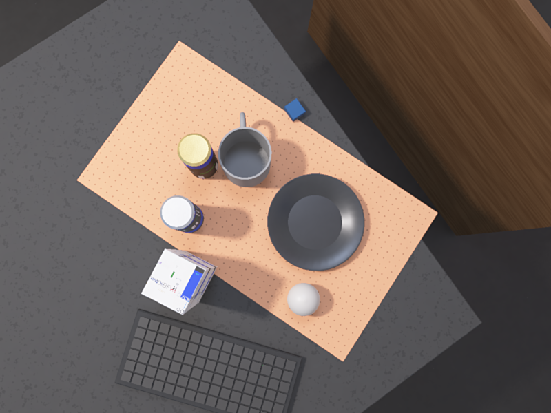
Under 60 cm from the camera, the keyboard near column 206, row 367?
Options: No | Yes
No
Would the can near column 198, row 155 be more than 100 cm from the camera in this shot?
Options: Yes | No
No
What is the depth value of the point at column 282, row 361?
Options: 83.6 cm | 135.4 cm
83.6 cm
